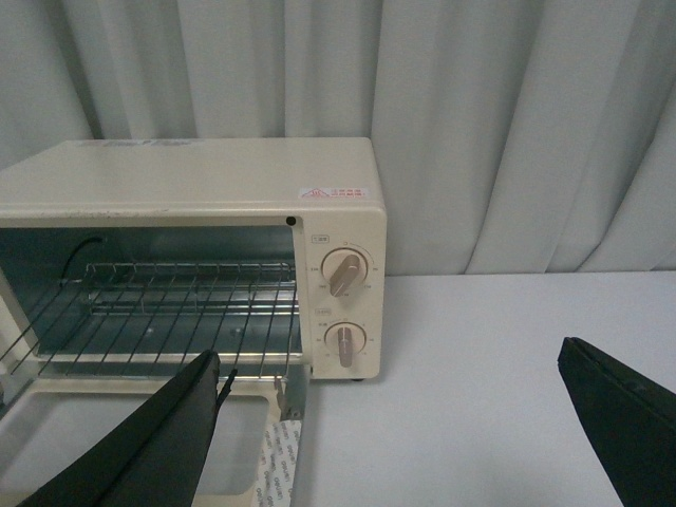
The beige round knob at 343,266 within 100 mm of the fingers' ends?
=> No
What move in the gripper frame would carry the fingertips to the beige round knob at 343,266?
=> Left: 5 mm; down: 99 mm; forward: 204 mm
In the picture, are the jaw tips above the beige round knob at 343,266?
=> No
